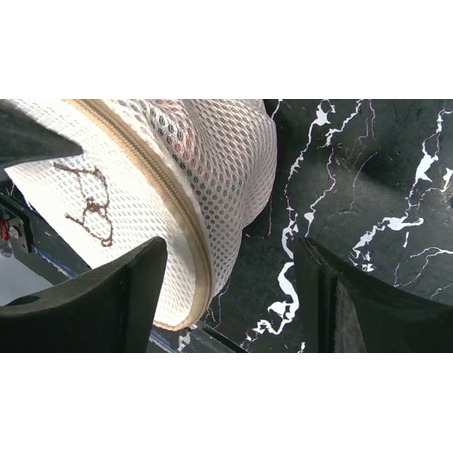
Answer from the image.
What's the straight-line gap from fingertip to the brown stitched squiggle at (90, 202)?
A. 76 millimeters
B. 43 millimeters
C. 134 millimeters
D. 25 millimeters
A

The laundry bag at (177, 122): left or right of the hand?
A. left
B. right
A

